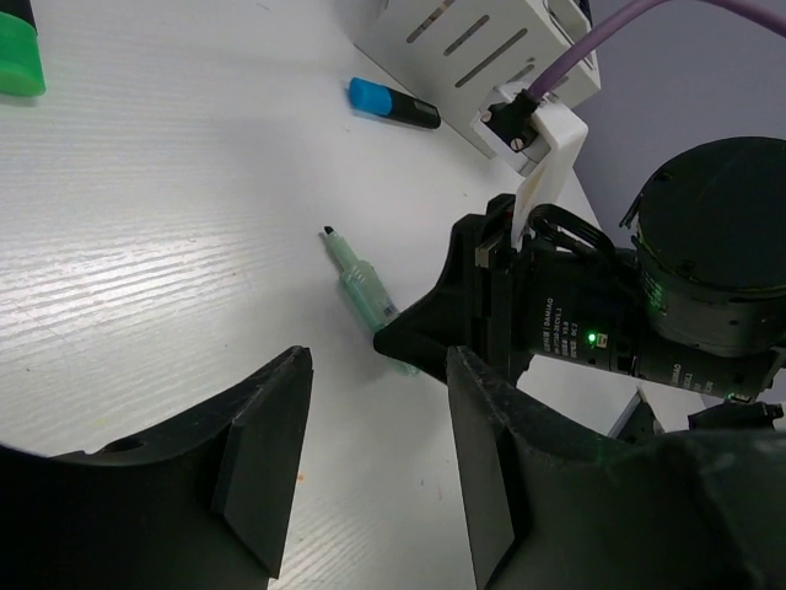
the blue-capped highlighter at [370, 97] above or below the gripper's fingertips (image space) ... above
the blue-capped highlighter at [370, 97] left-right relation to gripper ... left
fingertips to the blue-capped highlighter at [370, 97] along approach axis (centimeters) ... 28.5
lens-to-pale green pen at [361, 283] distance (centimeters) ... 31.5
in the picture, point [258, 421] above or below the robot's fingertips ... below
